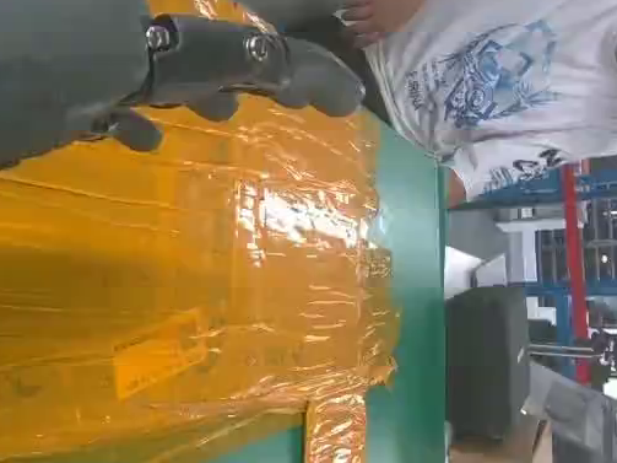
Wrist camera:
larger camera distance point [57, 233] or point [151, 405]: point [151, 405]
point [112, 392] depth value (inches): 10.0
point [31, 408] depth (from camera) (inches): 8.3
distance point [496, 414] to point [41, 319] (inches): 29.5
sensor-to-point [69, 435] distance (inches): 9.0
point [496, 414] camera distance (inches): 31.9
